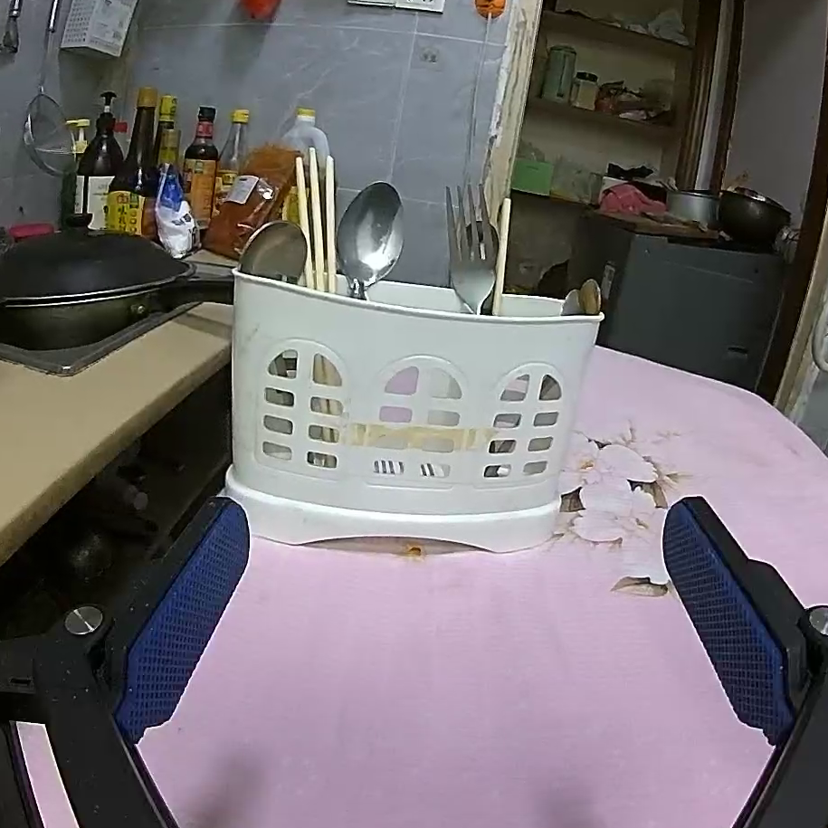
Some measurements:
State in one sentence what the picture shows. The picture shows an open gripper facing a white utensil holder full of cutlery and chopsticks in a kitchen.
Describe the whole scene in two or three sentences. A white plastic utensil holder with spoons, a fork and chopsticks stands on a pink, flower-patterned surface between the two blue-padded jaws of a gripper. To the left, a dark lidded pan sits near a beige counter, with bottles of sauces and seasonings against a grey tiled wall. Behind on the right, there are shelves and a dark cabinet with pots on top.
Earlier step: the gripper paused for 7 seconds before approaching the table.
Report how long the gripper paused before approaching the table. 7 seconds
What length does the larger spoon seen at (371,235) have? 5.5cm.
